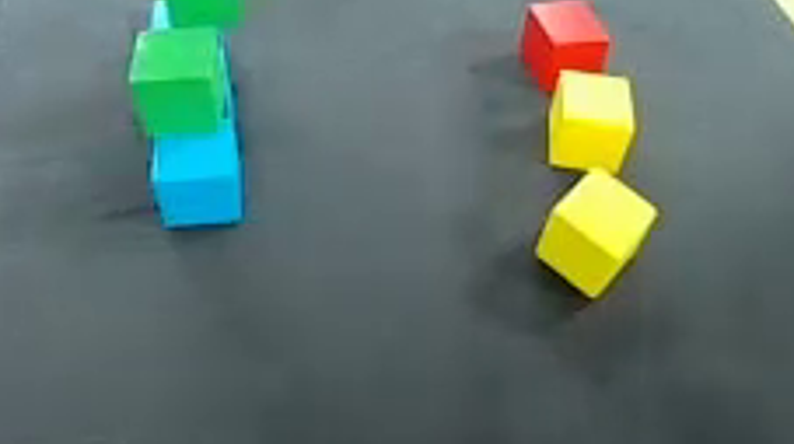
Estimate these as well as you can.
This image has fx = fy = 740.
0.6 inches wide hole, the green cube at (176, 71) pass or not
No
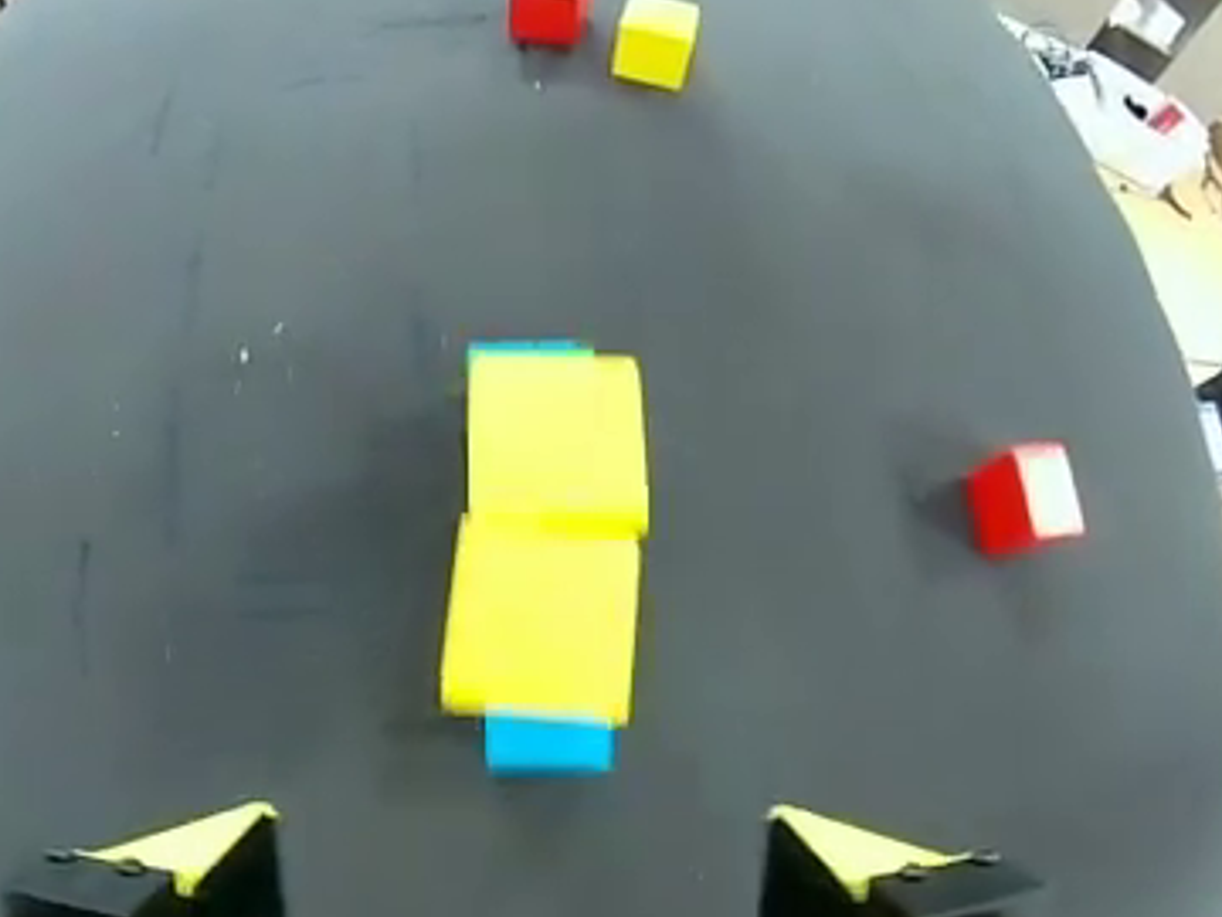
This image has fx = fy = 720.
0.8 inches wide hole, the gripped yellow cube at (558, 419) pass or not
No
